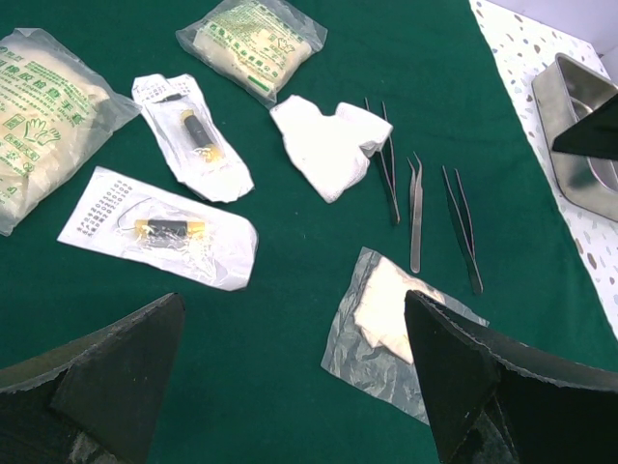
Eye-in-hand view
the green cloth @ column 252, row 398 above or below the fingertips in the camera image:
below
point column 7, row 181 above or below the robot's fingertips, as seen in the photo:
above
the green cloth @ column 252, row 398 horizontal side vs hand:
left
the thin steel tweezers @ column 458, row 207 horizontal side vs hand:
right
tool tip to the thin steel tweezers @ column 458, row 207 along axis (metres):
0.187
